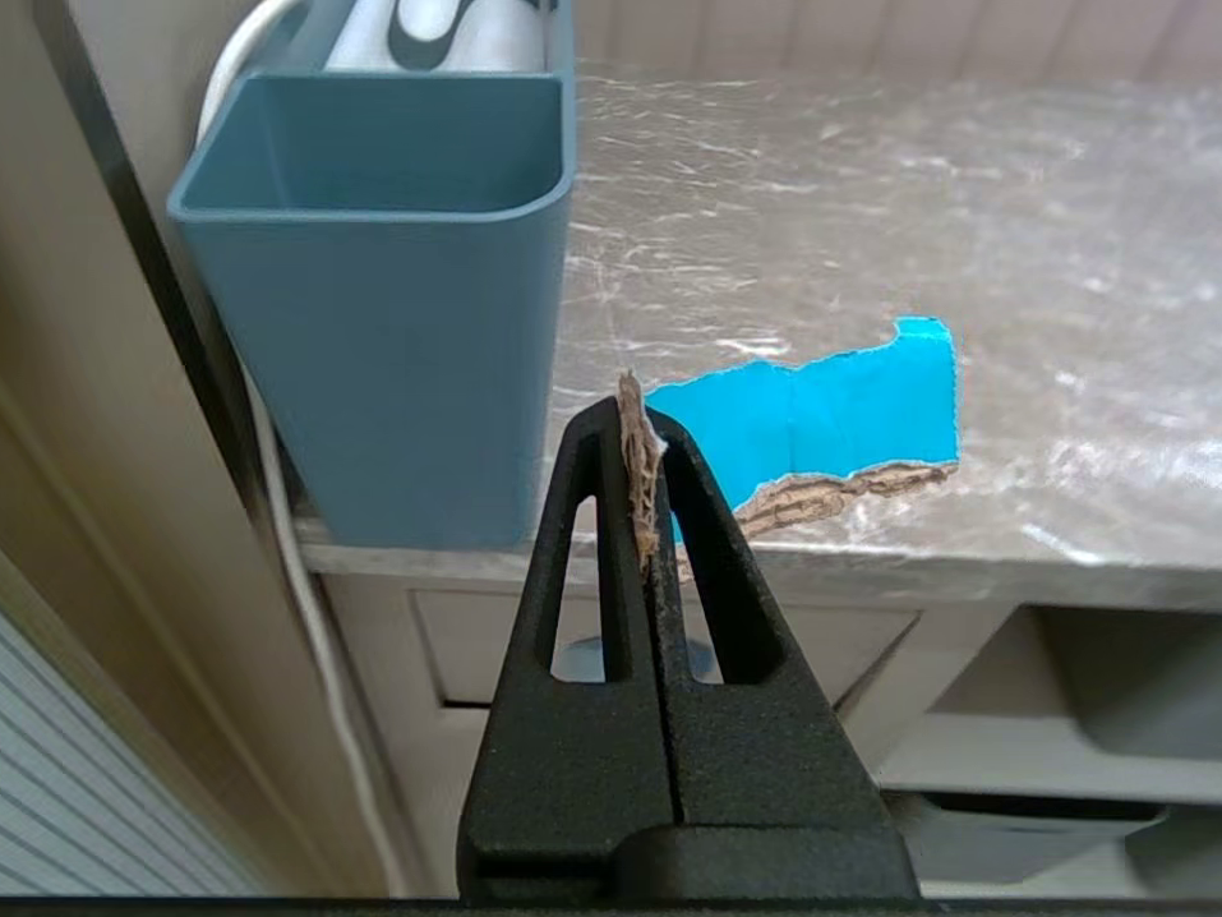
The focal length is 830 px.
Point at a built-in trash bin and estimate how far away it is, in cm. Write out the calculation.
Position in the image: (436, 155)
Edges: (371, 73), (371, 544)
Span in pixels = 544 - 73 = 471 px
Real span ≈ 17.9 cm
Depth = focal length × real span / span in pixels = 830 × 17.9 / 471 = 31.5 cm
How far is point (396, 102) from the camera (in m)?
0.28
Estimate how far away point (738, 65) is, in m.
0.69
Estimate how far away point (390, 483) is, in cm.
31.7
